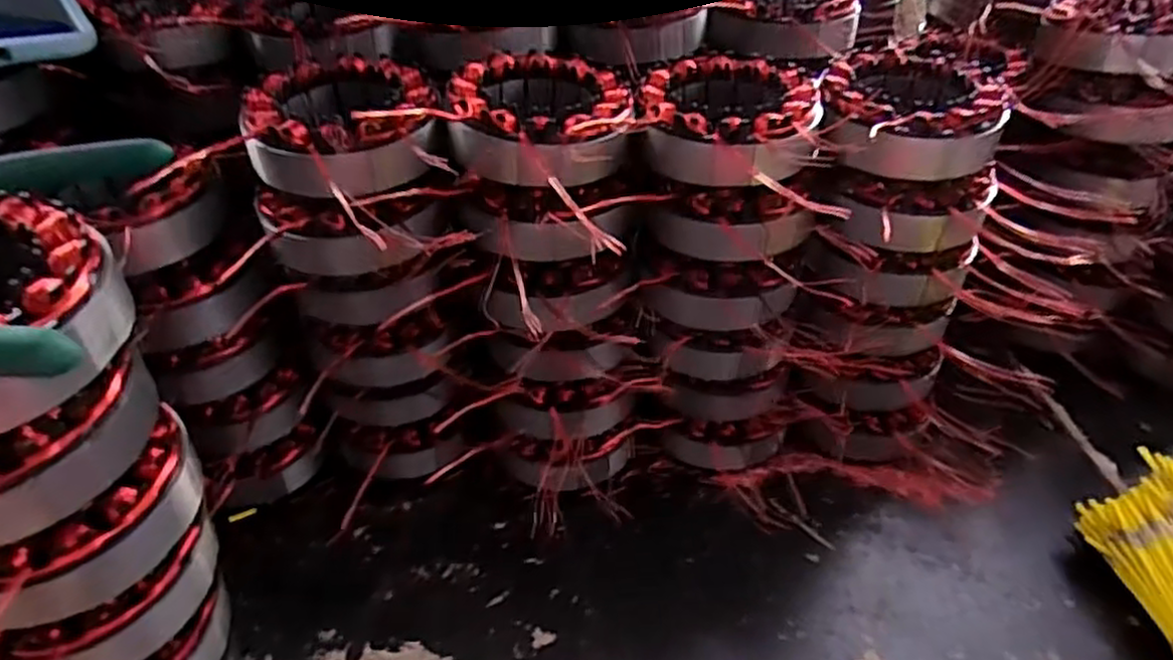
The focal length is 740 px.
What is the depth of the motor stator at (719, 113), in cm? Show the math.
Opposite edges: (640, 116), (823, 116)
Real span ~ 8.7 cm
Span in pixels = 823 - 640 = 183 px
Distance from the camera = focal length * real span / span in pixels = 740 * 8.7 / 183 = 35.2 cm
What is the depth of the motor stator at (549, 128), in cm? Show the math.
Opposite edges: (448, 107), (633, 107)
Real span ~ 8.7 cm
Span in pixels = 633 - 448 = 185 px
Distance from the camera = focal length * real span / span in pixels = 740 * 8.7 / 185 = 34.8 cm
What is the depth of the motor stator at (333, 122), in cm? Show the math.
Opposite edges: (240, 127), (434, 127)
Real span ~ 8.9 cm
Span in pixels = 434 - 240 = 194 px
Distance from the camera = focal length * real span / span in pixels = 740 * 8.9 / 194 = 33.9 cm
